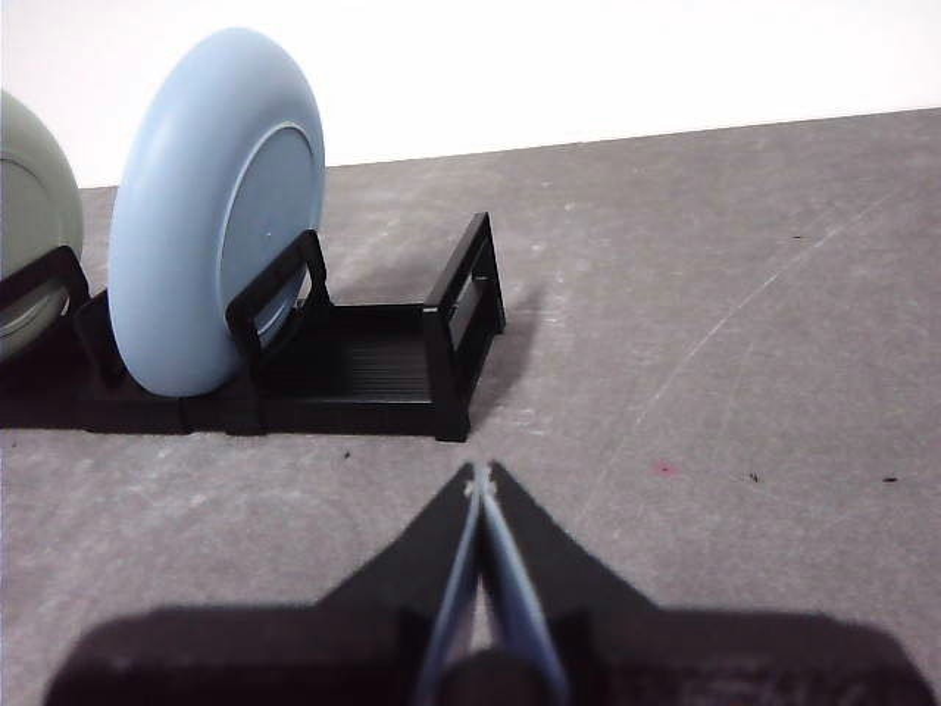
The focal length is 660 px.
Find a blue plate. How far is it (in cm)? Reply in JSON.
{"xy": [221, 190], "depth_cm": 29.6}
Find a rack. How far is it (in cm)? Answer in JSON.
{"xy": [377, 368], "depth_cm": 40.4}
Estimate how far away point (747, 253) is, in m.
0.465
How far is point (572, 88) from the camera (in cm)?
73.7
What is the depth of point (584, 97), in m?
0.739
